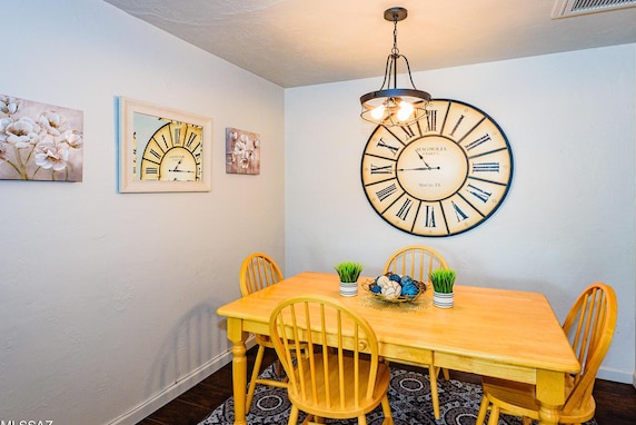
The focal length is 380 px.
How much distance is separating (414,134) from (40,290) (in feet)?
8.55

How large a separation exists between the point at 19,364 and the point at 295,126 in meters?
2.60

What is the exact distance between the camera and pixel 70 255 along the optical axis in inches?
69.8

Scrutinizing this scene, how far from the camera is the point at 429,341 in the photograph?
1.51 m

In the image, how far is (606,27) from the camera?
7.31 ft

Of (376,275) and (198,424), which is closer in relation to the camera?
(198,424)

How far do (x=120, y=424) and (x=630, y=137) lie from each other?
3521 millimetres

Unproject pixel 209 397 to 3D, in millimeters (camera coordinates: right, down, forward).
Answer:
(-685, 1166, 2403)

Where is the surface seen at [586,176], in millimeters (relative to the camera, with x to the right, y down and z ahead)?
(1820, -246, 2621)

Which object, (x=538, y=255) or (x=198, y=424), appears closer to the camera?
(x=198, y=424)

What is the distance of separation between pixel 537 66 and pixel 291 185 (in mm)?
2119

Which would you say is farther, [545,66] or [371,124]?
[371,124]

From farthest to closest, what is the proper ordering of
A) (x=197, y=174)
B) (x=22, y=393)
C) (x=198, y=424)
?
(x=197, y=174) > (x=198, y=424) > (x=22, y=393)

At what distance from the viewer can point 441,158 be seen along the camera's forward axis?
2.97m

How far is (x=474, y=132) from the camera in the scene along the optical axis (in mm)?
2876

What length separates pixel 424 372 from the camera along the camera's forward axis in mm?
2722

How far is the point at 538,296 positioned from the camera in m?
2.09

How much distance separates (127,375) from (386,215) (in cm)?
213

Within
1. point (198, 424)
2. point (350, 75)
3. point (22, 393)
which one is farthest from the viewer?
point (350, 75)

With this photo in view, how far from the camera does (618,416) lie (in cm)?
221

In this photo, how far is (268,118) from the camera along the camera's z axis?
3295 mm

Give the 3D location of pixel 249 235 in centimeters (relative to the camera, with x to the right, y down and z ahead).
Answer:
(-55, 18, 307)

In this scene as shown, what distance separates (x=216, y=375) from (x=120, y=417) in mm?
736
